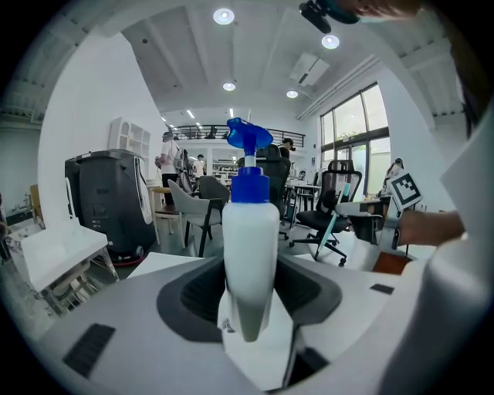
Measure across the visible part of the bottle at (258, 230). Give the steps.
Physical span ≈ 4.3 cm
Edge pixels: (223, 230), (278, 230)
Apparent span = 278 - 223 = 55 px
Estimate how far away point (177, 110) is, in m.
4.62
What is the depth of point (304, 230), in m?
1.80
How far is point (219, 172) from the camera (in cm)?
576.1
